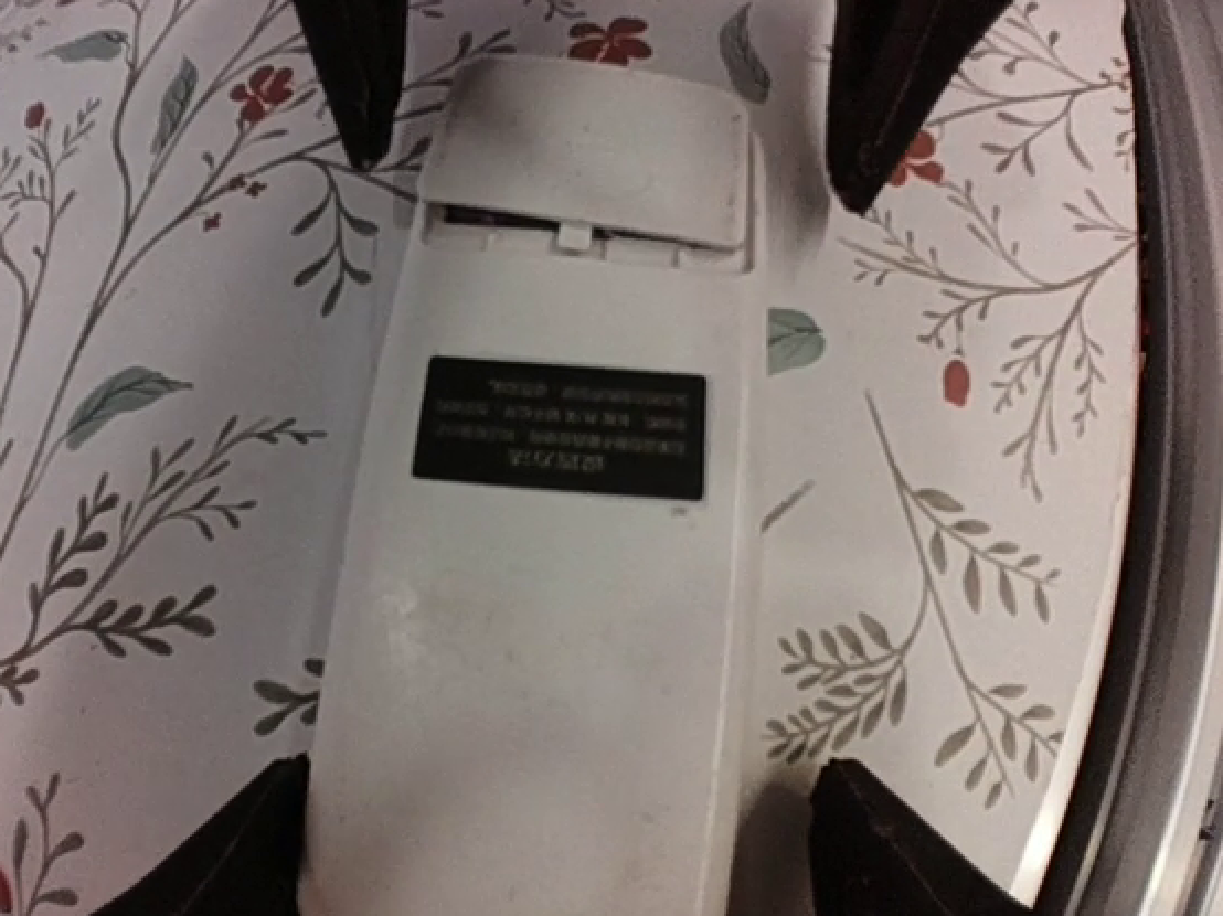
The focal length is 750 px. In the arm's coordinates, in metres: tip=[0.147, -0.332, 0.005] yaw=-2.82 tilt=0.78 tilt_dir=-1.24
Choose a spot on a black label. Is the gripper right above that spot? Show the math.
Black label: pixel (504, 422)
Spot straight below the gripper: (566, 803)
Offset right in the picture ≈ -0.008 m
Offset up in the picture ≈ 0.049 m
Picture right, in the arm's axes = (cos(yaw), sin(yaw)) = (cos(-2.82), sin(-2.82)) = (-0.949, -0.316)
Picture up, in the arm's axes = (-sin(yaw), cos(yaw)) = (0.316, -0.949)
Move = offset right × picture right + offset up × picture up = -0.008 × (-0.949, -0.316) + 0.049 × (0.316, -0.949) = (0.023, -0.044) m
New position = tip + move = (0.147, -0.332) + (0.023, -0.044) = (0.170, -0.376) m
Length of the move = √(0.023² + (-0.044)²) = 0.050 m
Lined up (within 0.02 m)? 0.050 ≥ 0.02, so no
